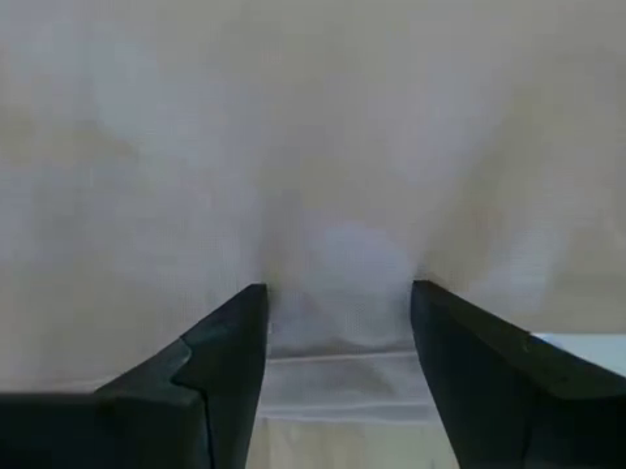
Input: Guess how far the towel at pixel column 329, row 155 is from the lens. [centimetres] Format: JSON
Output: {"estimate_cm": 10.7}
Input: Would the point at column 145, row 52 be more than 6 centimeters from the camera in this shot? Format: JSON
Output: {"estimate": true}
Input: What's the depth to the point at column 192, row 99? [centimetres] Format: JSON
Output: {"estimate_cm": 10.6}
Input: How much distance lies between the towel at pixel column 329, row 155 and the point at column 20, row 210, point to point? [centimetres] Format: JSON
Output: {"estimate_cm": 8.2}
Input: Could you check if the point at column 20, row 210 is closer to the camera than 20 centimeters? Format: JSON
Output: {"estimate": true}
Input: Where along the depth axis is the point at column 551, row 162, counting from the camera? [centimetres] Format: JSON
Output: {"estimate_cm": 10.8}
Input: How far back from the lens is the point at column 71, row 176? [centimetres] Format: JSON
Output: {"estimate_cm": 10.7}
